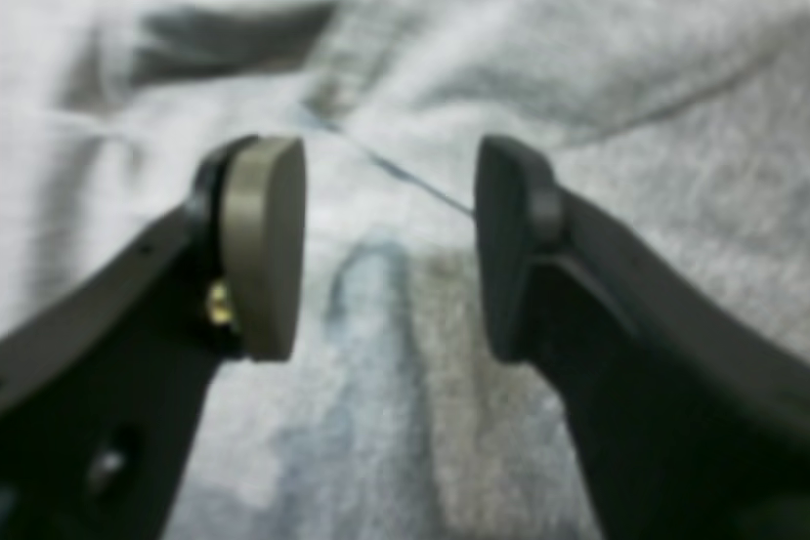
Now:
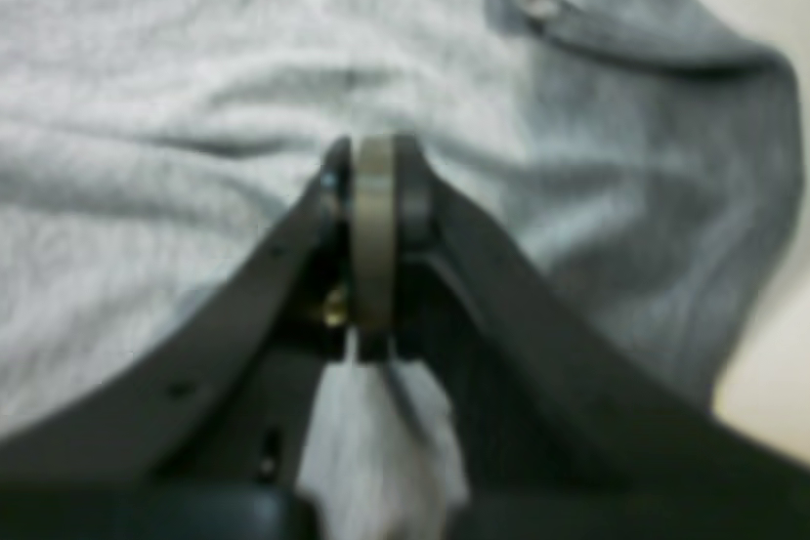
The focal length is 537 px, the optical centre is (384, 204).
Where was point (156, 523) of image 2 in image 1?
on the gripper
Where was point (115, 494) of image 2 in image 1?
on the gripper
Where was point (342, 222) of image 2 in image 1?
on the gripper
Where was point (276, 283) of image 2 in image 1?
on the gripper
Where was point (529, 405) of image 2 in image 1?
on the gripper
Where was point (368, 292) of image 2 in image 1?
on the gripper
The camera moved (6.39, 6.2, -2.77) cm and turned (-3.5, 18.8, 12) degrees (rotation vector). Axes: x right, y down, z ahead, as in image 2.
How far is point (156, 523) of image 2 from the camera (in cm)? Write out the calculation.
In image 1: it moves with the camera, so can't triangulate
Depth ≈ 3.8 cm
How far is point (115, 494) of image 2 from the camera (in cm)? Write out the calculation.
In image 1: it moves with the camera, so can't triangulate
Depth ≈ 4.0 cm
